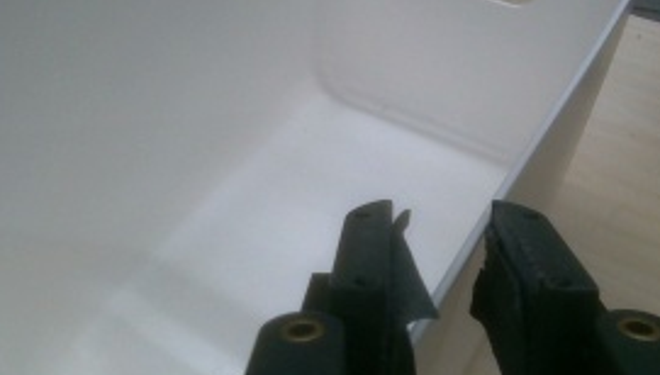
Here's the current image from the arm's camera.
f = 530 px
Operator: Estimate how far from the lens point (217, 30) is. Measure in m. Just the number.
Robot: 0.270
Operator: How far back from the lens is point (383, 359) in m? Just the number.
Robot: 0.073
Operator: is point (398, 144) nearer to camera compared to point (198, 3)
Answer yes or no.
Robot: no
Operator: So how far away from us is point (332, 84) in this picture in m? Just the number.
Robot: 0.327
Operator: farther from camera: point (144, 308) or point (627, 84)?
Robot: point (627, 84)
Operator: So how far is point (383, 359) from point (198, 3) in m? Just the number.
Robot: 0.224
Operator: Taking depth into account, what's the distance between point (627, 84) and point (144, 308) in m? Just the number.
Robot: 0.316
